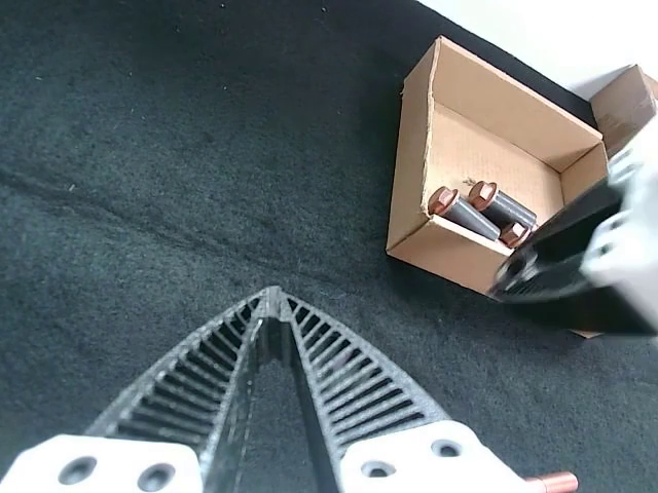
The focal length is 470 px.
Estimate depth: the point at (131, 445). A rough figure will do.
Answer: Approximately 8 centimeters.
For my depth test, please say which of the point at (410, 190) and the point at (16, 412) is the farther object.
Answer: The point at (410, 190) sits farther back.
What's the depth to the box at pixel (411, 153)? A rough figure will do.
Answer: 27 centimeters, roughly.
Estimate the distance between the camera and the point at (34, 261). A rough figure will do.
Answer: 17 centimeters, roughly.
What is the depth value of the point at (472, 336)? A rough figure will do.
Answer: Around 25 centimeters.
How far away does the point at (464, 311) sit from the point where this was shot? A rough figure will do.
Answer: Estimated at 26 centimeters.
